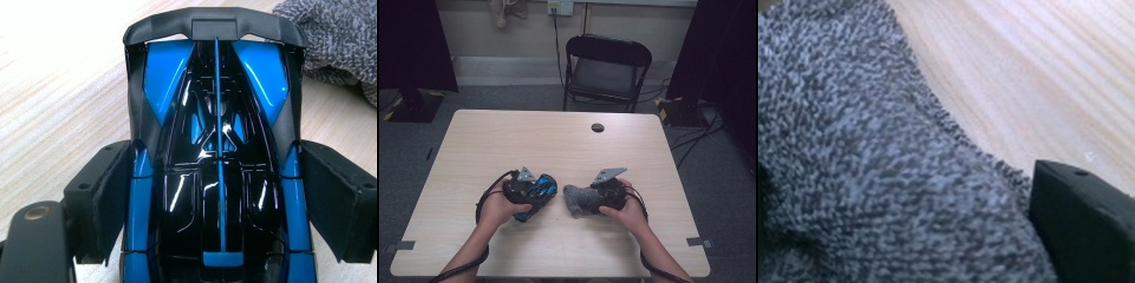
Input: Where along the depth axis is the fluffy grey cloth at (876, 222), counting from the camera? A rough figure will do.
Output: 79 mm.
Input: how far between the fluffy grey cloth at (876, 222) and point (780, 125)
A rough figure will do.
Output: 32 mm.
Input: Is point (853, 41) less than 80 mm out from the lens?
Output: No.
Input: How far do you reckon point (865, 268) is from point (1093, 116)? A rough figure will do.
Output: 103 mm.
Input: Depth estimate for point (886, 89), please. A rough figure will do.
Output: 100 mm.
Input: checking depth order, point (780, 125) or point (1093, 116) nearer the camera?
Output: Point (780, 125).
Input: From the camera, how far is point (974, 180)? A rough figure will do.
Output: 85 mm.
